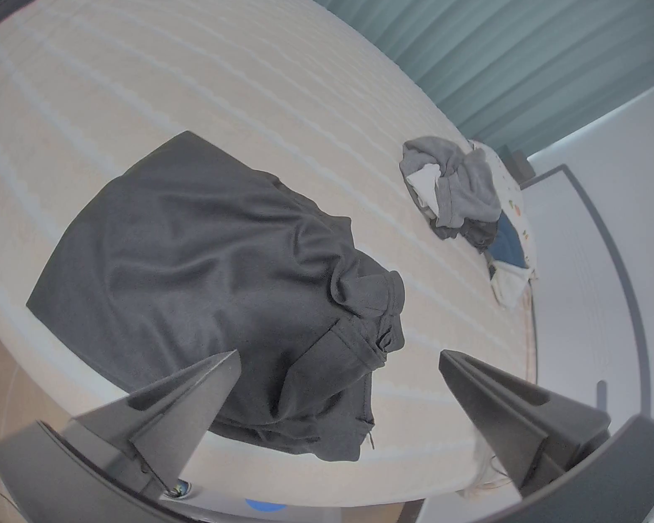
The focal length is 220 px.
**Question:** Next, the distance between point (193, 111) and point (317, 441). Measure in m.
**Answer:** 0.36 m

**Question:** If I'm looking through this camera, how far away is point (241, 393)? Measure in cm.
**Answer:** 14 cm

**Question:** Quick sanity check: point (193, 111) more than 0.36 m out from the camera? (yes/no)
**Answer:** No

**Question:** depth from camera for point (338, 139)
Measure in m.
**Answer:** 0.32 m

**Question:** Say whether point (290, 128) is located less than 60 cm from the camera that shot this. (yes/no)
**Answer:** Yes

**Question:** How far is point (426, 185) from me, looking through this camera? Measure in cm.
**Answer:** 36 cm

